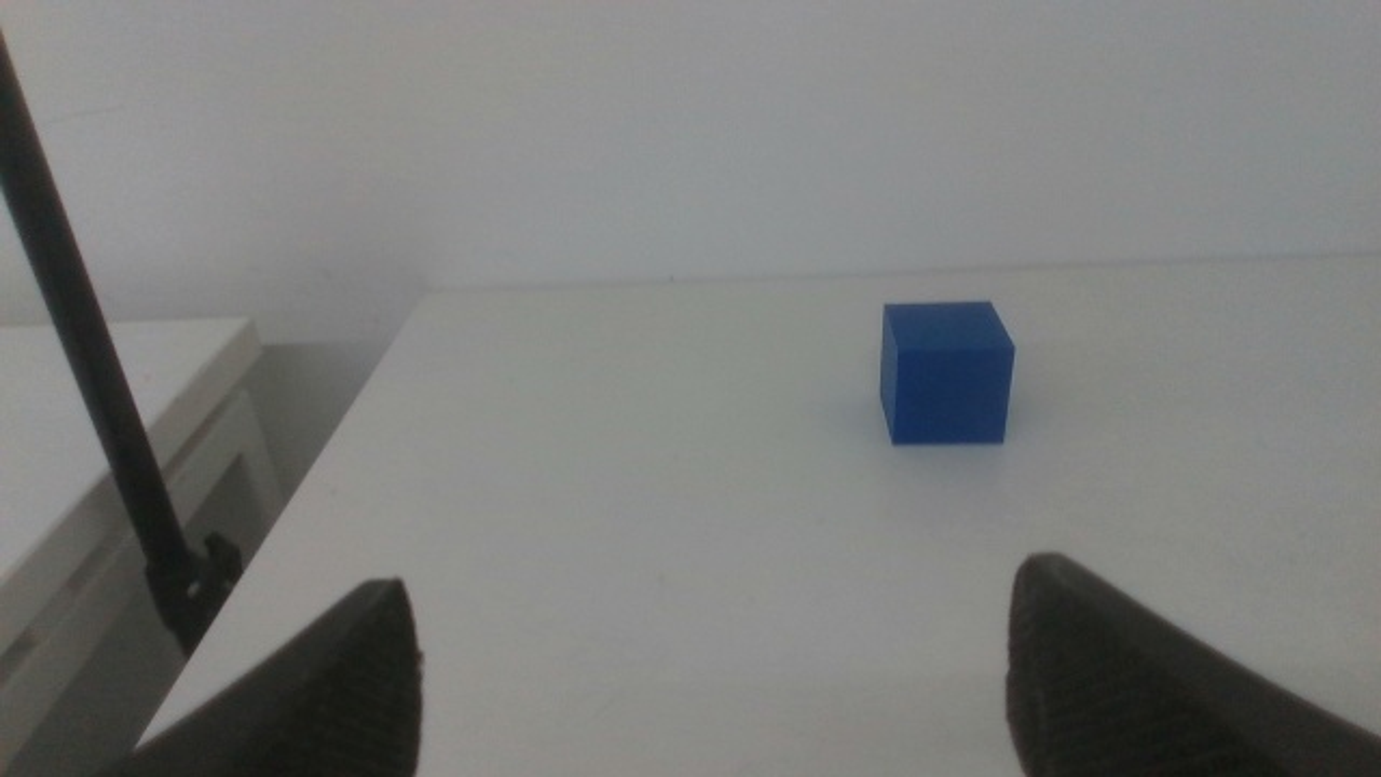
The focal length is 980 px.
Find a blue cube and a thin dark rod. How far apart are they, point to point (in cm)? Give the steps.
Blue cube: at (946, 344), depth ≈ 44.1 cm
Thin dark rod: at (26, 175), depth ≈ 38.6 cm
Offset in the image plane ≈ 38.2 cm
Depth offset = 44.1 − 38.6 = 5.5 cm
Distance = √(offset in the image plane² + depth offset²) = √(38.2² + 5.5²) = 38.6 cm
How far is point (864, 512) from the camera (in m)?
0.418
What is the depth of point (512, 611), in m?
0.377
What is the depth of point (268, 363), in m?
0.690
